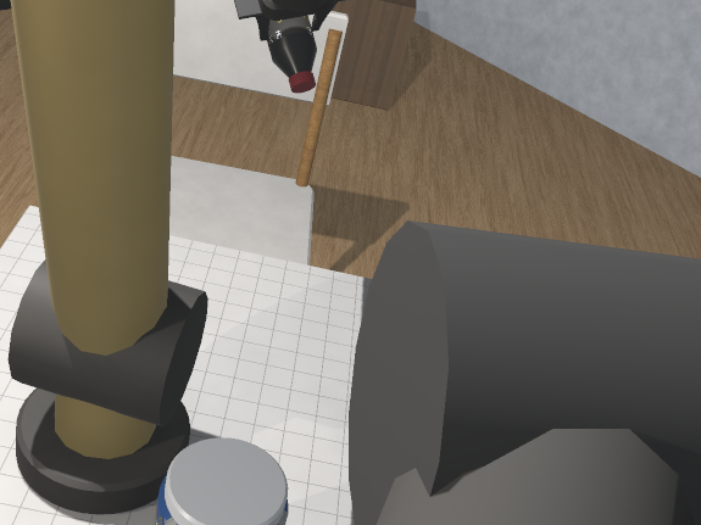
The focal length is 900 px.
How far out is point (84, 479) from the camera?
2.206 feet

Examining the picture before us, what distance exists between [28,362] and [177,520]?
0.533ft

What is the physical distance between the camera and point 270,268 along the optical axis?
39.45 inches

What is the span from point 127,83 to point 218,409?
0.424 metres

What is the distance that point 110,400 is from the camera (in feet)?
2.092

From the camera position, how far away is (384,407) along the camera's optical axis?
263 millimetres

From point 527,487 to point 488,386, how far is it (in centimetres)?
2.5

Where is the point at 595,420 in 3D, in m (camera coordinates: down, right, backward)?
(0.038, 0.059, -0.220)

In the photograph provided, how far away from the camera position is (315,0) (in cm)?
92.9

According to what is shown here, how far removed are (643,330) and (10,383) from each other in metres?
0.669

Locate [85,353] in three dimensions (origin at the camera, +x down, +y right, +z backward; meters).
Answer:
(0.064, -0.184, -0.621)

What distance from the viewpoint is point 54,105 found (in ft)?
1.499

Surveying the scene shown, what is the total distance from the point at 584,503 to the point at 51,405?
60.1 cm

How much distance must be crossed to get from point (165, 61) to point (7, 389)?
1.397ft

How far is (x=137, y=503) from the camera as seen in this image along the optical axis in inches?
27.39

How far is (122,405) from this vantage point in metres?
0.639

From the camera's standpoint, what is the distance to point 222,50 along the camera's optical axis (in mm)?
1818

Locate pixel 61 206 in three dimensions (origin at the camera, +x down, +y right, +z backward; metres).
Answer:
(-0.032, -0.167, -0.515)
